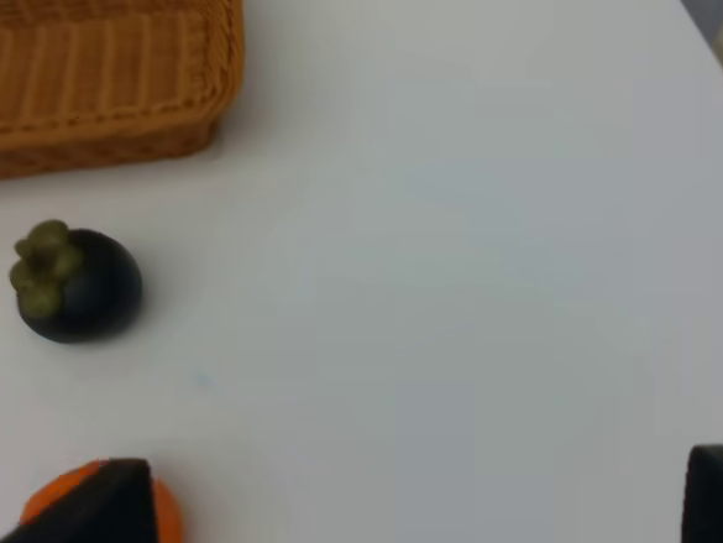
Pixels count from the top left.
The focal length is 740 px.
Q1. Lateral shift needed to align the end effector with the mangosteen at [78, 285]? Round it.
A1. Left: 16 centimeters.

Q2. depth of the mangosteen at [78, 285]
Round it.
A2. About 38 centimeters.

